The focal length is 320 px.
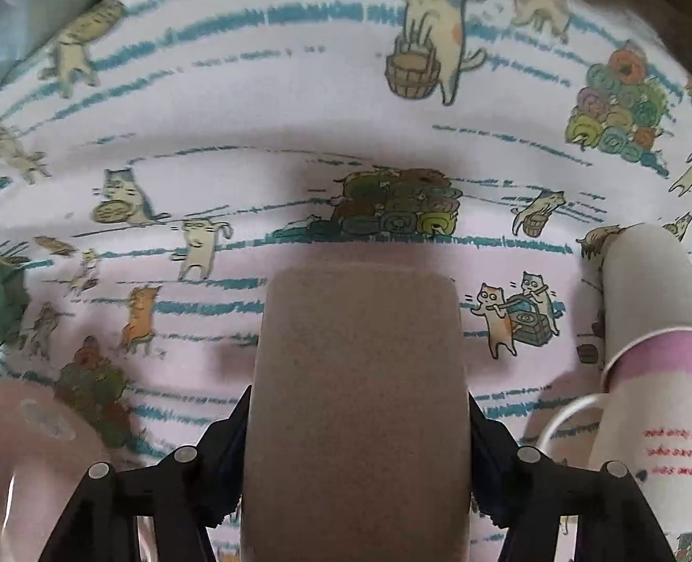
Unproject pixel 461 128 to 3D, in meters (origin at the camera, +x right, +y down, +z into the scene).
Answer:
(0.046, -0.063, 0.114)

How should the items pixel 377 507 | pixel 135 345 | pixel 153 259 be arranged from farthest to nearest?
pixel 153 259
pixel 135 345
pixel 377 507

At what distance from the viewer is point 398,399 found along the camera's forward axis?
0.250 feet

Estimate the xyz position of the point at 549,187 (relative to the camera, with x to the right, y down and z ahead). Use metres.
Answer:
(0.109, -0.053, 0.144)

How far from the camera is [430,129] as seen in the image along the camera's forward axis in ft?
0.380

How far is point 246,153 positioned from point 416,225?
101 millimetres

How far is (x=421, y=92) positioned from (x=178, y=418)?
0.173 metres

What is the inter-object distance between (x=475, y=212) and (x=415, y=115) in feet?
0.270

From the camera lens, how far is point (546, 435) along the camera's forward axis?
4.75 inches

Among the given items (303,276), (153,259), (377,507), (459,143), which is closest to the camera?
(377,507)

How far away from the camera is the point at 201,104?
0.318ft

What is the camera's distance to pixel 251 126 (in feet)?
0.364

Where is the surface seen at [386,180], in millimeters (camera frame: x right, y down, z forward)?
(19, -48, 149)

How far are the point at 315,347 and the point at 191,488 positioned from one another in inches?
1.96

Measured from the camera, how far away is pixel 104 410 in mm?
126

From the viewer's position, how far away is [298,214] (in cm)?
16.9

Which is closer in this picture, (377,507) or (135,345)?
(377,507)

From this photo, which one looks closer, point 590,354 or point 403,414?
point 403,414

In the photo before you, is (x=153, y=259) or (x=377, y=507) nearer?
(x=377, y=507)

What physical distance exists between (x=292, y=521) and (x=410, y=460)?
0.109ft

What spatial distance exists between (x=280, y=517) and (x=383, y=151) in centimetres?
13.4

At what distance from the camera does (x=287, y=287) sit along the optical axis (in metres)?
0.093

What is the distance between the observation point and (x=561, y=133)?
0.359 ft
